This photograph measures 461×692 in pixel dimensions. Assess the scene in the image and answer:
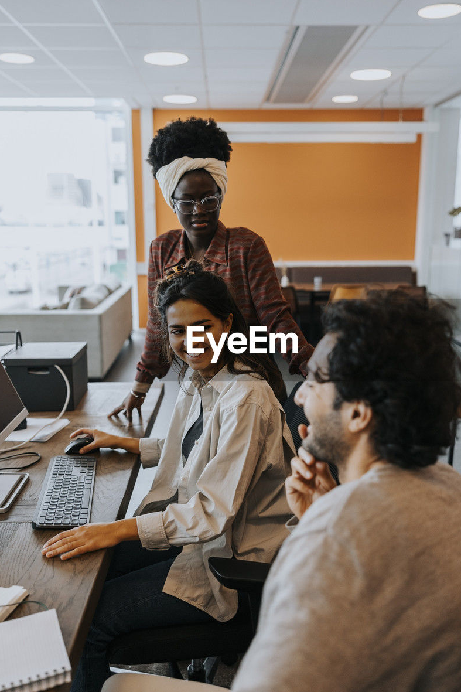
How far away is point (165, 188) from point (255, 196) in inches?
208

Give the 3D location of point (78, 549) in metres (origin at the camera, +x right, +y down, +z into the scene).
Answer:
(-0.31, 0.42, 1.19)

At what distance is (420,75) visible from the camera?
5186 millimetres

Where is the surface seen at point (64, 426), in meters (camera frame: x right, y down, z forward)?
(-0.56, 0.28, 1.96)

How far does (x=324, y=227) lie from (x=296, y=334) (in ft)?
18.0

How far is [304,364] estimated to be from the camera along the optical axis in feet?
5.88

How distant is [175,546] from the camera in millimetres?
1475

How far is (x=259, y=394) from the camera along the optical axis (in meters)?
1.37

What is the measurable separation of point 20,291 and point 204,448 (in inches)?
276

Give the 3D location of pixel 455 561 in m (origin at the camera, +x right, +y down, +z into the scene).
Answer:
(0.27, 0.26, 0.69)

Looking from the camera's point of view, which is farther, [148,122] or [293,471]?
[148,122]

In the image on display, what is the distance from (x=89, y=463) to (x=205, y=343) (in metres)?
0.50

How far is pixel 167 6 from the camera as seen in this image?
3463 mm

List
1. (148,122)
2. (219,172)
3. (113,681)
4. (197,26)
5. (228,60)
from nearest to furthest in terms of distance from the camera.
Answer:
(113,681) → (219,172) → (197,26) → (228,60) → (148,122)

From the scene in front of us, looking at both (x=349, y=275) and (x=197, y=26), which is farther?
(x=349, y=275)

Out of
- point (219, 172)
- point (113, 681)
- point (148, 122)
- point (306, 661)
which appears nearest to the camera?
point (306, 661)

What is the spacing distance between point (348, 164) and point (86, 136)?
3293 millimetres

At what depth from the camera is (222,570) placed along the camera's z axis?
118cm

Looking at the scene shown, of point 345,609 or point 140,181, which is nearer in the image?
point 345,609

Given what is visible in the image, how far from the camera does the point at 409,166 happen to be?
7.02 metres

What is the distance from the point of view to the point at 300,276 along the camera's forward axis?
7.07 m

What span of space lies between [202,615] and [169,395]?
11.9ft

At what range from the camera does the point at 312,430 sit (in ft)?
2.88
